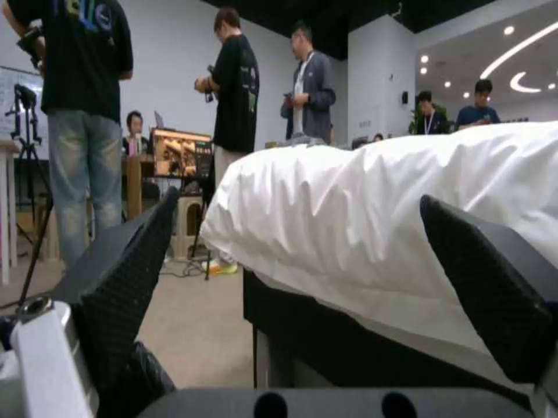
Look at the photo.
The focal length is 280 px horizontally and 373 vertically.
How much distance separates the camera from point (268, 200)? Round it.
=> 22 in, roughly.
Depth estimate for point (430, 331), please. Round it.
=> Its depth is about 14 in.
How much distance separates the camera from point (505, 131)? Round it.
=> 12 in from the camera.
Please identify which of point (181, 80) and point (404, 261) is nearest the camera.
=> Point (404, 261) is in front.
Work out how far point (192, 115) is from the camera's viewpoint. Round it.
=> Point (192, 115) sits about 168 in away.
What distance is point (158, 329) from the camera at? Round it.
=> Maybe 47 in.
